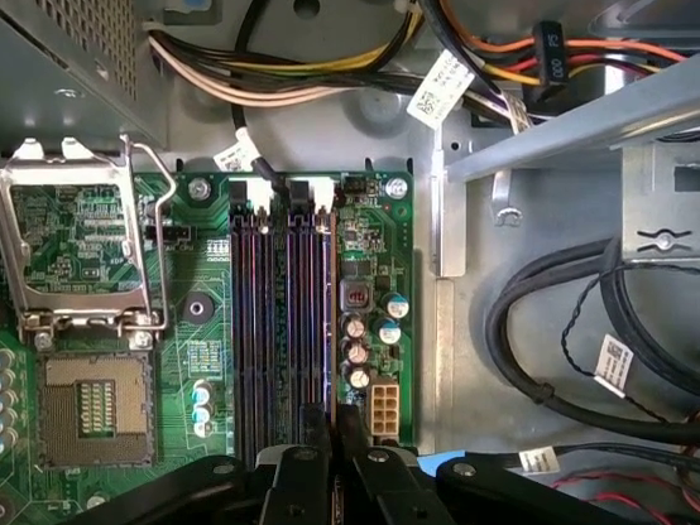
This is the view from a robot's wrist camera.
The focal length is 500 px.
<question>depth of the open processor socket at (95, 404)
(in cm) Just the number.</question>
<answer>18.4</answer>
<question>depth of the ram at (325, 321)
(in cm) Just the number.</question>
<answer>17.8</answer>
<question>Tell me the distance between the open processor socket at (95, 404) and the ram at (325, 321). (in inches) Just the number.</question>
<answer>3.6</answer>
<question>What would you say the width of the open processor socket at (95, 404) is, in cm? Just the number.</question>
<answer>4.2</answer>
